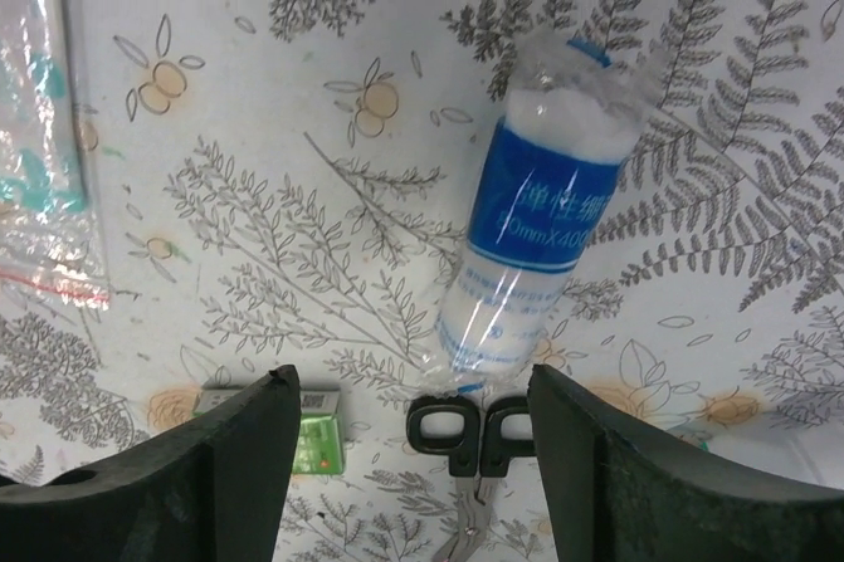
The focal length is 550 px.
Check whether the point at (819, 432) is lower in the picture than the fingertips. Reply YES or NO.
YES

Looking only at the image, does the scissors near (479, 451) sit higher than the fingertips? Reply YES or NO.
NO

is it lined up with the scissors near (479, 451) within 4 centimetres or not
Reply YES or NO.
NO

